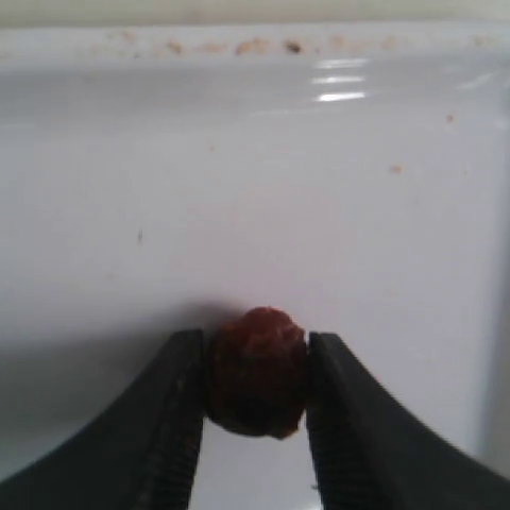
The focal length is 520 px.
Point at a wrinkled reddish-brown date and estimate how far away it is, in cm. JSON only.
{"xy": [257, 370], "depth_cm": 10.9}
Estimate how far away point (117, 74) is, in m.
0.095
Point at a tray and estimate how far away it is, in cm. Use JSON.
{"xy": [75, 191], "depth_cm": 10.4}
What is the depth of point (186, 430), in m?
0.097
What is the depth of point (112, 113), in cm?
10.1
